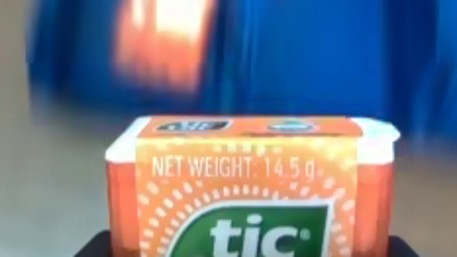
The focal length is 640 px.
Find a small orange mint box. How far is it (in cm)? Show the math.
Pixel: (248, 195)
Endpoints: (114, 254), (385, 254)
Size in the image = 385 - 114 = 271 px
True size: about 3.4 cm
Distance from the camera = focal length * true size / size in the image = 640 * 3.4 / 271 = 8.0 cm
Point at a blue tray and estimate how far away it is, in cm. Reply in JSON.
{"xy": [422, 6], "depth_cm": 32.9}
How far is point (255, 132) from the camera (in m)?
0.08
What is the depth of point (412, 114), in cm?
32.3
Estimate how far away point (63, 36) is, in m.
0.33
